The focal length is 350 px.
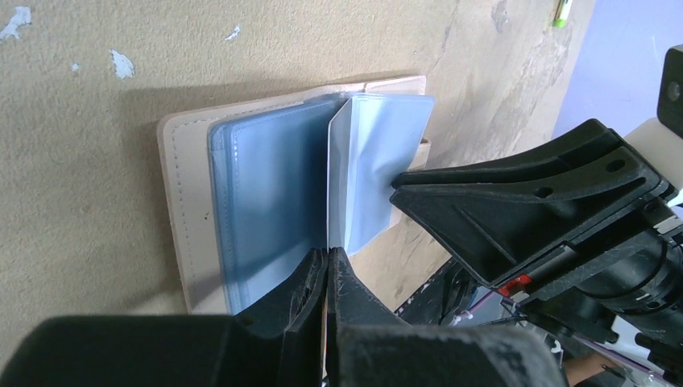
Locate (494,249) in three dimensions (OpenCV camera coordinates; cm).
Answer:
(8.7, 3.1, 20.3)

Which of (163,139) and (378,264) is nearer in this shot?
(163,139)

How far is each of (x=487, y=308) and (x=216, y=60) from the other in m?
0.571

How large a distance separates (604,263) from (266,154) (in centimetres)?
17.5

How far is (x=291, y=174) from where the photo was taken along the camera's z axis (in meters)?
0.152

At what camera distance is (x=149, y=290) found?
0.413 ft

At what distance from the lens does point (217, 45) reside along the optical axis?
0.113m

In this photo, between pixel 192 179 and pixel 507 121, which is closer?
pixel 192 179

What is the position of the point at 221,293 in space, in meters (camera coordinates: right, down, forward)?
(-0.054, 0.041, 0.148)

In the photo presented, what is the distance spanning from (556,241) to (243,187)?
15.7 centimetres

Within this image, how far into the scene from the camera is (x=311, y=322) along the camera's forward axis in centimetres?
7.6

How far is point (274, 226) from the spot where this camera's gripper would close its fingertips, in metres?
0.029

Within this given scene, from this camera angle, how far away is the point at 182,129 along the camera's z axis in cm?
10.8

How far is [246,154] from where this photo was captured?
12.9cm

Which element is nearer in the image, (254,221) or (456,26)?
(254,221)

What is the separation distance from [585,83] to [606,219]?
501mm

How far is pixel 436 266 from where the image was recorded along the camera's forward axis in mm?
366

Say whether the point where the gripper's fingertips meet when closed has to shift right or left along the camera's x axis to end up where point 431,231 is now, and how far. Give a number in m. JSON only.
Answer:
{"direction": "right", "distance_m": 0.059}

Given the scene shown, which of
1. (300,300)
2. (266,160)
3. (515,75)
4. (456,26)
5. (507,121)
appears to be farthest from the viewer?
(507,121)

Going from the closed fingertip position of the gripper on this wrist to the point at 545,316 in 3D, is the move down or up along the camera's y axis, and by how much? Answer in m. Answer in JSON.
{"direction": "down", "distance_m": 0.105}

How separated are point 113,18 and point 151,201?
2.15 inches

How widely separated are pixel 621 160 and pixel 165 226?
0.201 m

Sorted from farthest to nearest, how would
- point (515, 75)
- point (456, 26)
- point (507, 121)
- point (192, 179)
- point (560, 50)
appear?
point (560, 50)
point (507, 121)
point (515, 75)
point (456, 26)
point (192, 179)

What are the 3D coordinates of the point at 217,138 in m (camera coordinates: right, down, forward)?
(-0.044, -0.020, 0.116)

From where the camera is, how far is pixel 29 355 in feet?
0.098

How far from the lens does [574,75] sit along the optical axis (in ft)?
1.820

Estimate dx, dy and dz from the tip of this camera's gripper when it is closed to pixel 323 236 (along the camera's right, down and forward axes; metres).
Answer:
(-0.005, -0.003, 0.044)
